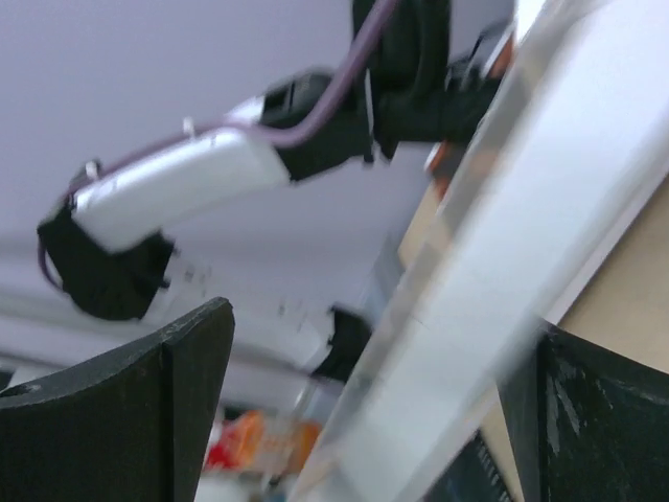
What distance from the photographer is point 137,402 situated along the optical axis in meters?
0.089

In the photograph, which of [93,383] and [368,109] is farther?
[368,109]

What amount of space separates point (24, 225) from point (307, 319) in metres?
0.526

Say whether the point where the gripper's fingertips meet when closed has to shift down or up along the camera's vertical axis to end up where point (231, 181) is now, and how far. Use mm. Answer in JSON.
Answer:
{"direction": "up", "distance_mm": 72}

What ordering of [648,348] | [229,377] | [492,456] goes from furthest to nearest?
1. [229,377]
2. [492,456]
3. [648,348]

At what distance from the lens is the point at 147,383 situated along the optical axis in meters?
0.093

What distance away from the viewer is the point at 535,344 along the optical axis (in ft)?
0.345

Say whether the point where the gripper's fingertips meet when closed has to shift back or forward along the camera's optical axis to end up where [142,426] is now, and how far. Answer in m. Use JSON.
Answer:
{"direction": "back", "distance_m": 0.058}

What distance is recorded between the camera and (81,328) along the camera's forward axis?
83.1 centimetres

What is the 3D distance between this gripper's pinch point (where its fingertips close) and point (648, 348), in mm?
270

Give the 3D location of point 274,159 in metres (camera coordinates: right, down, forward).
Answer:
(-0.045, -0.069, 0.348)

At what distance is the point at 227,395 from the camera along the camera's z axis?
3.722 ft

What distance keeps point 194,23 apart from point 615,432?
2.289 ft

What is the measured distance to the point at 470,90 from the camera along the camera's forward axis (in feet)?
1.051

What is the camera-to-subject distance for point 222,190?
372mm

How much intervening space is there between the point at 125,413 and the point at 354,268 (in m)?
0.775

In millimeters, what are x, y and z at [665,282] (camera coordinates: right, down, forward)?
(236, 23, 306)

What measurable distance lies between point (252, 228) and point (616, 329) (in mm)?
587

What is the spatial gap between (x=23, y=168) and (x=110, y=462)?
0.768m

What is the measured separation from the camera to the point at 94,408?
7.5 centimetres

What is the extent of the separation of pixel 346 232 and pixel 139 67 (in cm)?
40.4

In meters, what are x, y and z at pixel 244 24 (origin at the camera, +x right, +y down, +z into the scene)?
(-0.124, -0.313, 0.640)

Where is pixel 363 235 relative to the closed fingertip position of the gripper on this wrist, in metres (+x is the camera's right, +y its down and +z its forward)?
(0.045, -0.045, 0.673)

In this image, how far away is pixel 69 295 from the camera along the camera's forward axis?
41.9 centimetres

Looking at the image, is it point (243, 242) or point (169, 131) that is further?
point (243, 242)

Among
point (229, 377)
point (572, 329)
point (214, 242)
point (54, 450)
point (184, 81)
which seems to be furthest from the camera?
point (229, 377)

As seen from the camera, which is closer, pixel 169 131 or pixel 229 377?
pixel 169 131
